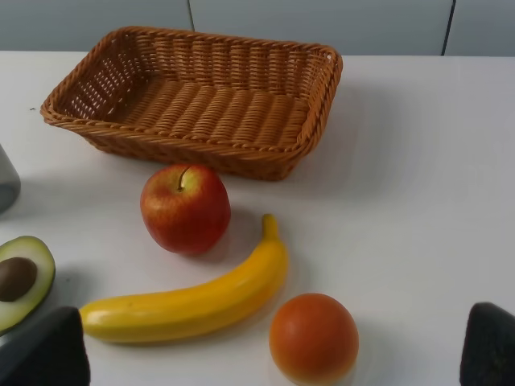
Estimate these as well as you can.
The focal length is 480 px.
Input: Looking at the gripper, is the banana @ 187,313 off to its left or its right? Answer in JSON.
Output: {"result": "left"}
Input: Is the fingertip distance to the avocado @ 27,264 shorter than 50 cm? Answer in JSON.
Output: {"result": true}
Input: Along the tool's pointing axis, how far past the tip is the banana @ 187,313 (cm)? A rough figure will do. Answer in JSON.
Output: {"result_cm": 21}
